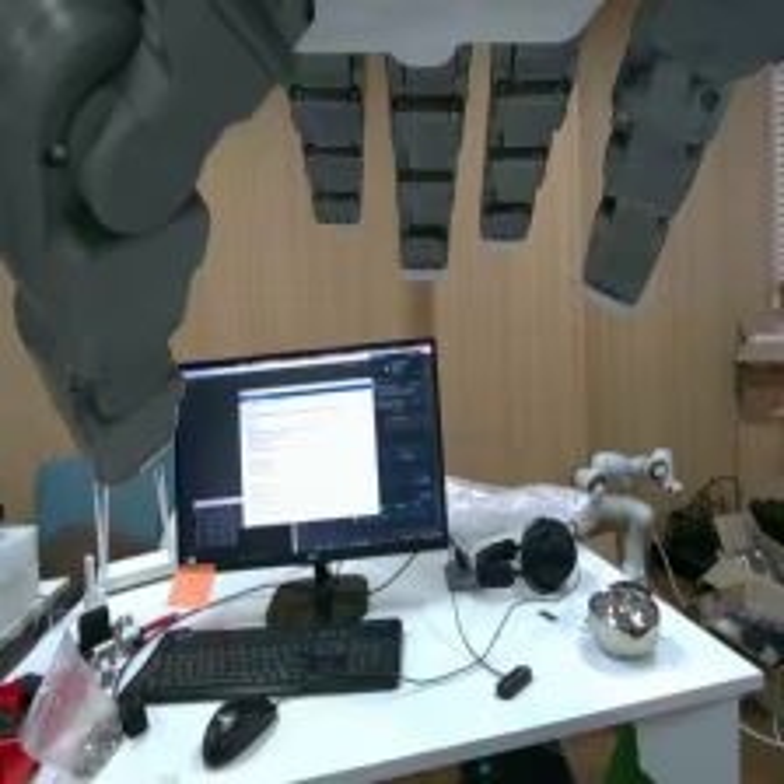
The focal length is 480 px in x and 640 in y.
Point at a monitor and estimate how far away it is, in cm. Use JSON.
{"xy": [316, 460], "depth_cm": 96.7}
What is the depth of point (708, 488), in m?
3.007
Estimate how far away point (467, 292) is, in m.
2.634
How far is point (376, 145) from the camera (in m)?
2.664
